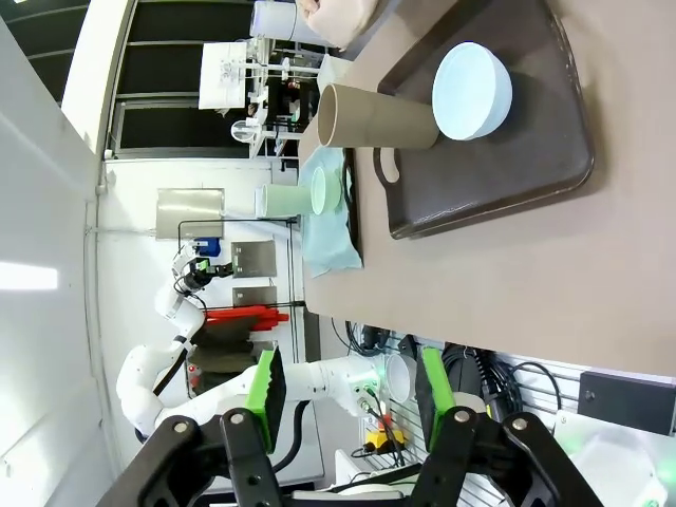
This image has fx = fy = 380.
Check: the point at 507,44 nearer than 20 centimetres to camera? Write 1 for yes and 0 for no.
0
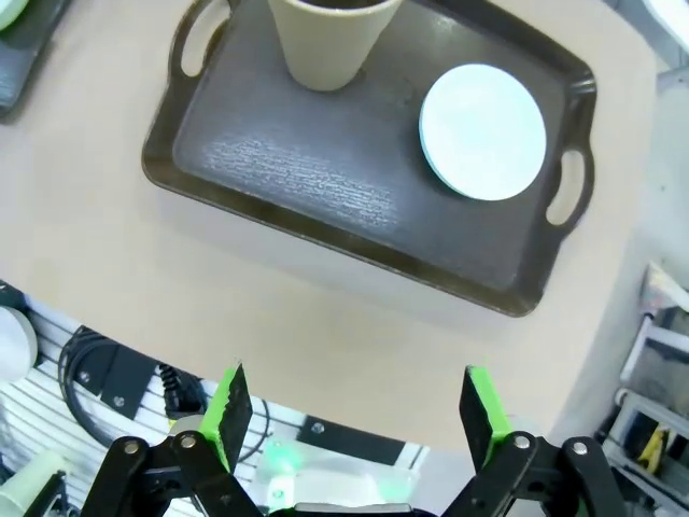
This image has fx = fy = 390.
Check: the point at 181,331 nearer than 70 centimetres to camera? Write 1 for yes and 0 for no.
1
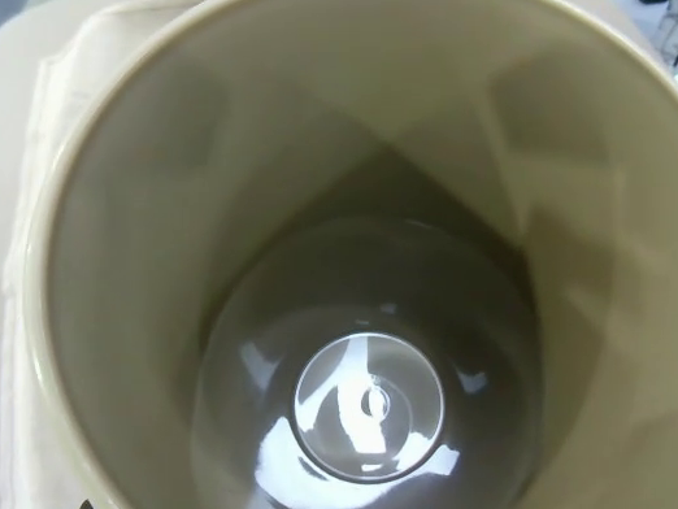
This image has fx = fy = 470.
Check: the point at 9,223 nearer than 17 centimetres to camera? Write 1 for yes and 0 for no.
0
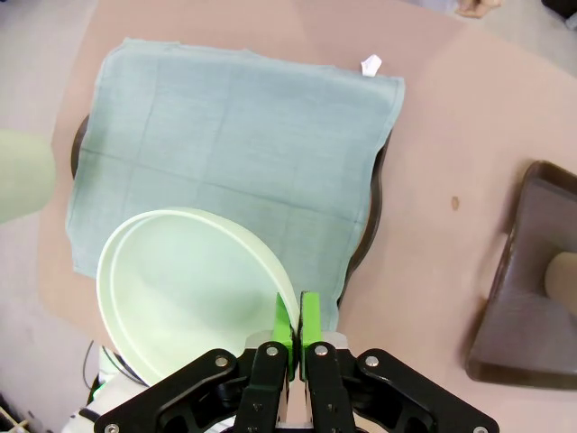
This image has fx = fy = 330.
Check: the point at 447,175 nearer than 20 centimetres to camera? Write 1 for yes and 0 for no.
0
